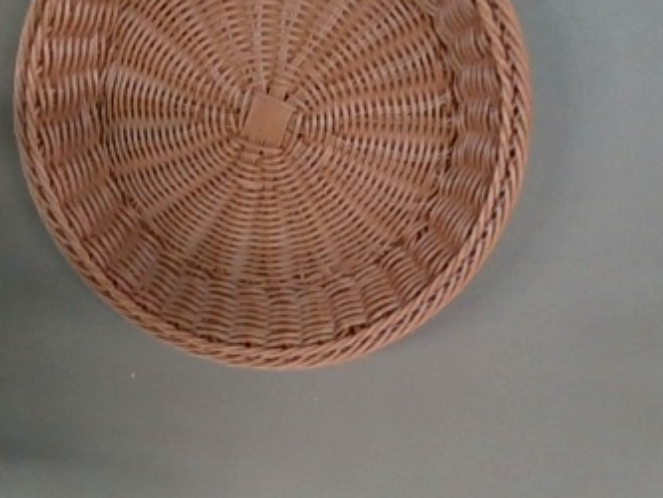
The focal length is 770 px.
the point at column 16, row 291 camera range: 21.4 in.
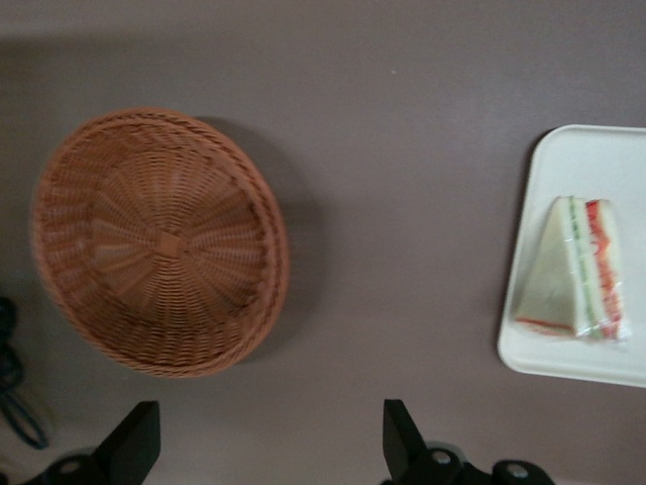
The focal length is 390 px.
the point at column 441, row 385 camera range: 18.3 in.
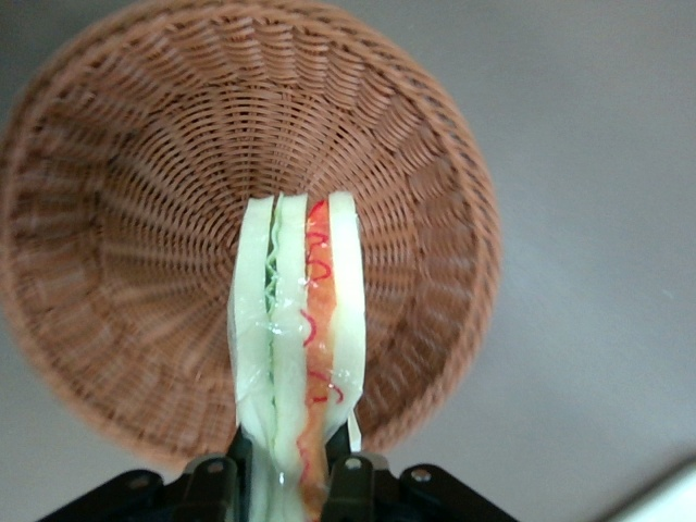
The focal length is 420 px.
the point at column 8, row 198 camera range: 9.1 in.
